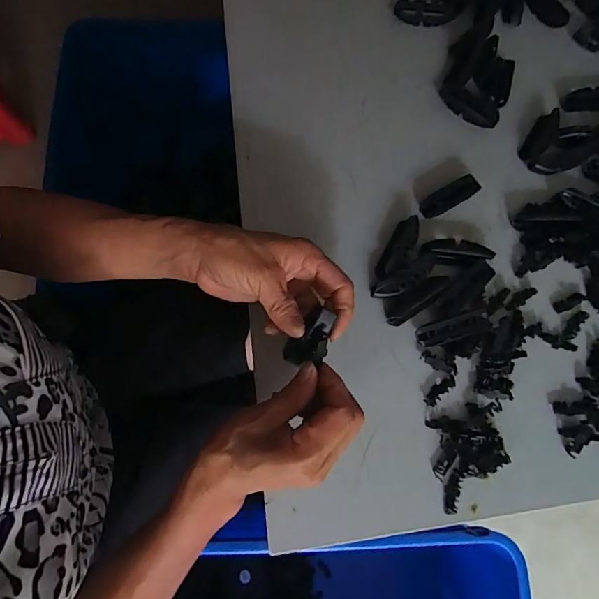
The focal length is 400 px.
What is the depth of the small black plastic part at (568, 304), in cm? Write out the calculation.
Edges: (554, 310), (584, 295)
Real size ≈ 3.3 cm
Apparent size = √((584 - 554)² + (310 - 295)²) = 34 px
Depth = focal length · real size / apparent size = 400 · 3.3 / 34 = 38.8 cm
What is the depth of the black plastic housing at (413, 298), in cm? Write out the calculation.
Edges: (386, 320), (450, 277)
Real size ≈ 7.2 cm
Apparent size = √((450 - 386)² + (320 - 277)²) = 77 px
Depth = focal length · real size / apparent size = 400 · 7.2 / 77 = 37.4 cm
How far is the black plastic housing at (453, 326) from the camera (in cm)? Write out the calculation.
Edges: (416, 341), (490, 318)
Real size ≈ 7.2 cm
Apparent size = √((490 - 416)² + (341 - 318)²) = 77 px
Depth = focal length · real size / apparent size = 400 · 7.2 / 77 = 37.4 cm
